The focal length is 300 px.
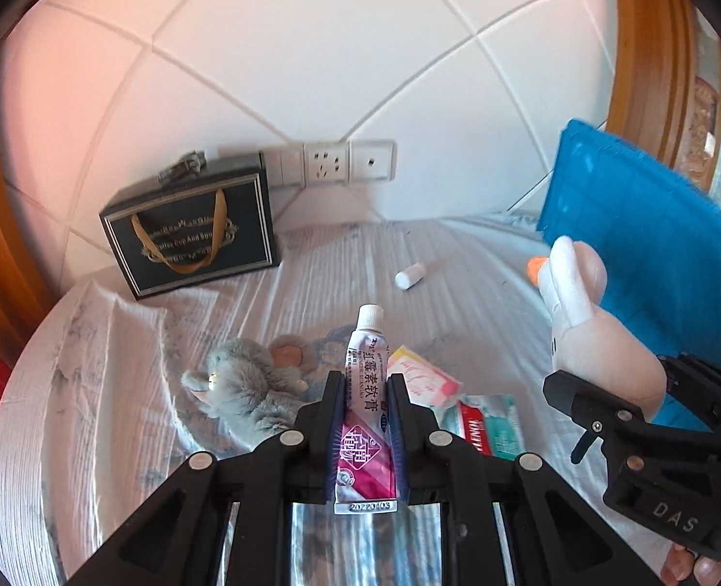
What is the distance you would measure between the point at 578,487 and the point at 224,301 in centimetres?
52.5

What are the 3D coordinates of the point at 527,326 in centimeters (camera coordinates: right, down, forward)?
(24.5, 4.7, 38.9)

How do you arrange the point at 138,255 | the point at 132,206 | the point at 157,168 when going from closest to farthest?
the point at 132,206 < the point at 138,255 < the point at 157,168

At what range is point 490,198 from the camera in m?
0.619

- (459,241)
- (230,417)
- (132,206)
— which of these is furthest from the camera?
(459,241)

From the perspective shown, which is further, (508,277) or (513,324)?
(508,277)

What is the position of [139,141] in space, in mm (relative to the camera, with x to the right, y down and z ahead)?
(-384, -269, 360)

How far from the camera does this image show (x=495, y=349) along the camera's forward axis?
35.8 cm

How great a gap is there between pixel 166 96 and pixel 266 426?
1.683ft

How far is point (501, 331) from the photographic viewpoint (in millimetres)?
381

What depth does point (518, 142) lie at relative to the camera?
21.11 inches

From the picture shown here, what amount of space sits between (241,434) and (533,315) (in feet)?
1.395

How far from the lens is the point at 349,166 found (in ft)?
1.663

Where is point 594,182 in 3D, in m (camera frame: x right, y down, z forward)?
(0.285, -0.139, 0.261)

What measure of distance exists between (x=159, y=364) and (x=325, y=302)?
0.248m

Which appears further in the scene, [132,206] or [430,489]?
[132,206]

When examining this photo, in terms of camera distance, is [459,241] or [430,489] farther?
[459,241]

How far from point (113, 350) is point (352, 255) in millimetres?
420

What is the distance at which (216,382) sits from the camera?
0.234m

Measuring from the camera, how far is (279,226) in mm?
551

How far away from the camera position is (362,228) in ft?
1.885

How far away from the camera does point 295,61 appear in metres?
0.364

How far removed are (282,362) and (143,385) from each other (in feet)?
0.637
